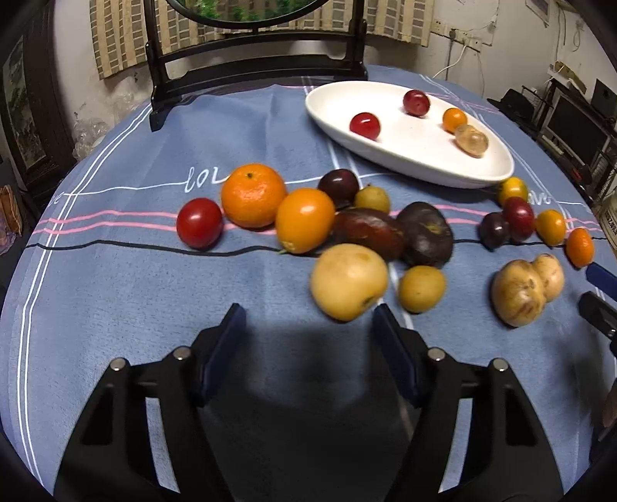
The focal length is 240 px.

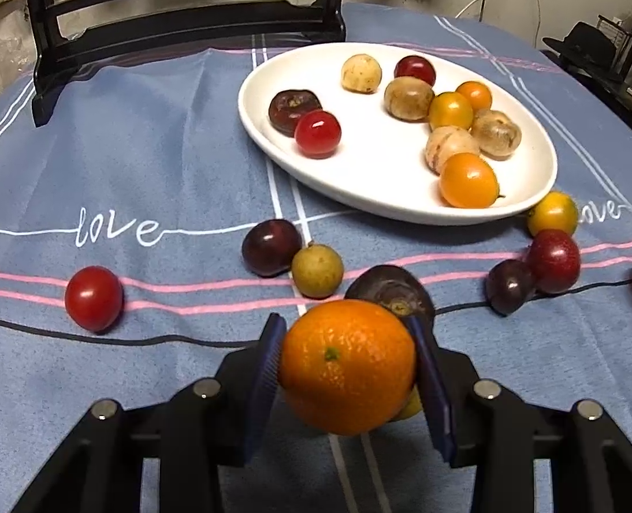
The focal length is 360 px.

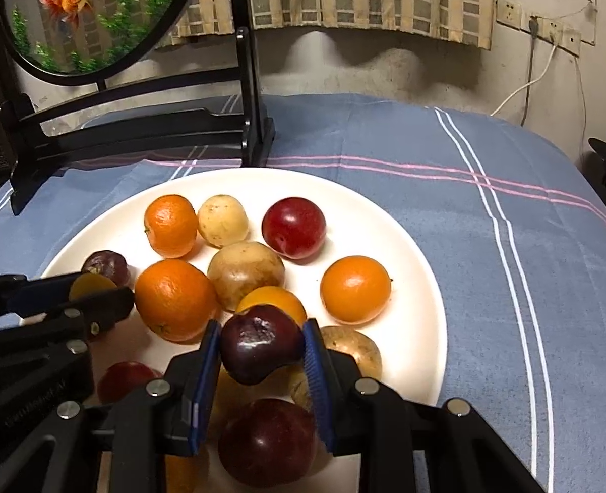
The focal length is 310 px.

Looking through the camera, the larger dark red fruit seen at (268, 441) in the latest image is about 9 centimeters away.
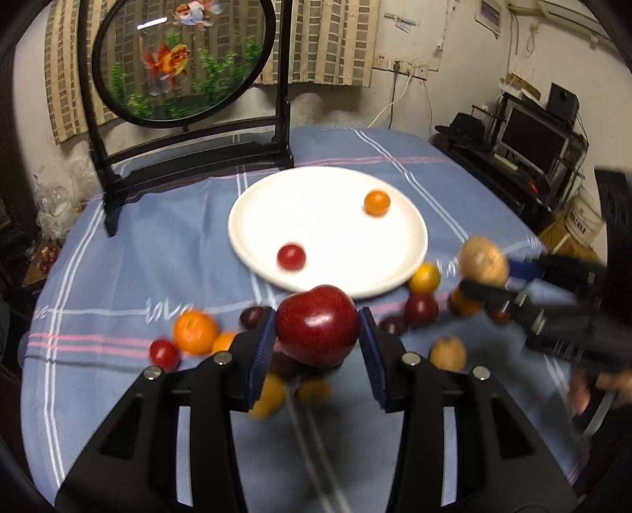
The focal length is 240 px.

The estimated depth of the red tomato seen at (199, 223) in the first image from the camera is 13 centimeters.
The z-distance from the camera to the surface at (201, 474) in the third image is 11 centimeters.
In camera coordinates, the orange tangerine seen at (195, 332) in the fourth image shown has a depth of 19 centimeters.
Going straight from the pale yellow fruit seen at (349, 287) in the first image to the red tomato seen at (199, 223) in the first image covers 9 centimeters.
